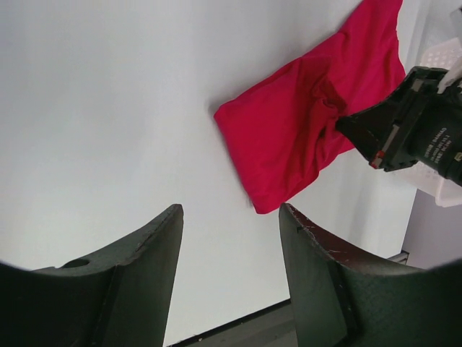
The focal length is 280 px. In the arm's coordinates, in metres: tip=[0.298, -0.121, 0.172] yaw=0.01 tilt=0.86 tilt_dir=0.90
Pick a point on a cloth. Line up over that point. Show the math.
Cloth: at (281, 136)
Spot straight below the gripper: (134, 161)
Offset right in the image: about 0.177 m
Offset up in the image: about 0.012 m
Image right, in the arm's axes = (cos(yaw), sin(yaw)) = (cos(0.01), sin(0.01)) = (1.000, 0.010)
Image up, in the arm's axes = (-sin(yaw), cos(yaw)) = (-0.010, 1.000)
Move = offset right * image right + offset up * image up = 0.177 * (1.000, 0.010) + 0.012 * (-0.010, 1.000) = (0.177, 0.014) m
Goal = tip + move = (0.298, -0.121) + (0.177, 0.014) = (0.475, -0.107) m
Length of the move = sqrt(0.177^2 + 0.014^2) = 0.178 m
Lined up already (within 0.02 m)? 0.178 >= 0.02, so no
